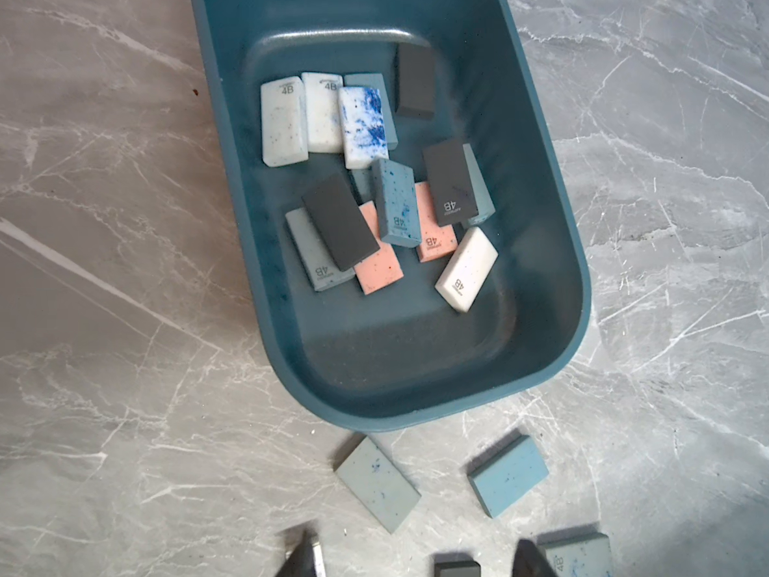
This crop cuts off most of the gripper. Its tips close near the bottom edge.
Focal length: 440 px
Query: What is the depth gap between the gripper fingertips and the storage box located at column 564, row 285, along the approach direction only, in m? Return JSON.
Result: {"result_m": 0.157}
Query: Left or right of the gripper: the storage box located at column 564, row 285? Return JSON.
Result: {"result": "right"}
